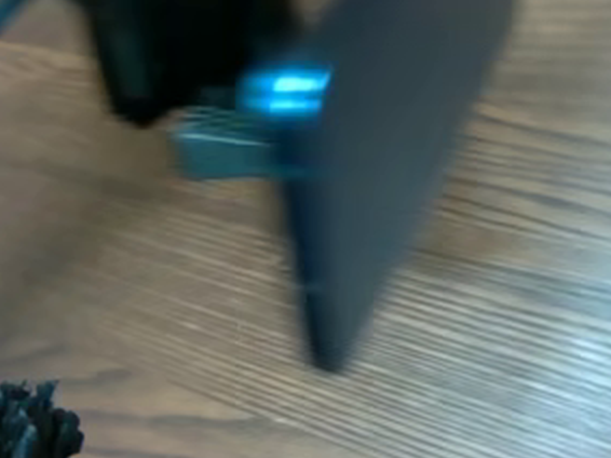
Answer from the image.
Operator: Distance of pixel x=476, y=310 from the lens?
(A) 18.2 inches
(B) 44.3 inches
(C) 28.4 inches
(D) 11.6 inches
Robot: D
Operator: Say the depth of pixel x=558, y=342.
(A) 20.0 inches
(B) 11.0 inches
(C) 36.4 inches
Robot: B
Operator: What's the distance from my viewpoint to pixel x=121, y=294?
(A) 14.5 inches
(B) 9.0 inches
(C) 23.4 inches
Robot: A
